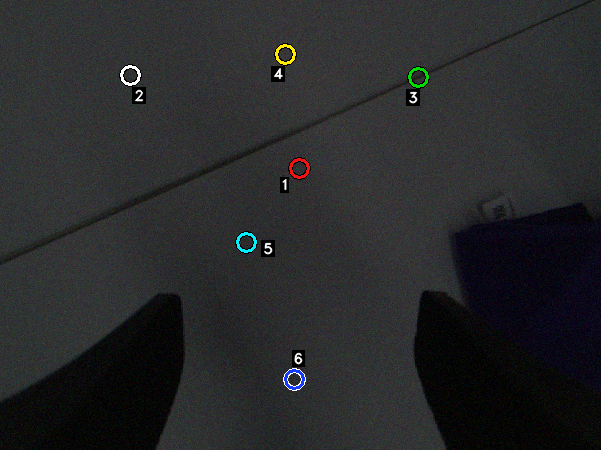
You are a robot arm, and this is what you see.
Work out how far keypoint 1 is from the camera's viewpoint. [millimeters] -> Roughly 364 millimetres.
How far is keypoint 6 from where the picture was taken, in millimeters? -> Roughly 317 millimetres.
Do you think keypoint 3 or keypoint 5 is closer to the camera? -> Keypoint 5.
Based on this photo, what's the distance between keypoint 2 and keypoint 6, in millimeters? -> Roughly 267 millimetres.
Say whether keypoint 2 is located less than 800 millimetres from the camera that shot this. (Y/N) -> Y.
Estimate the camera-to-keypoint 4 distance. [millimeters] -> Roughly 393 millimetres.
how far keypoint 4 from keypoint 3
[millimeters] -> Roughly 116 millimetres.
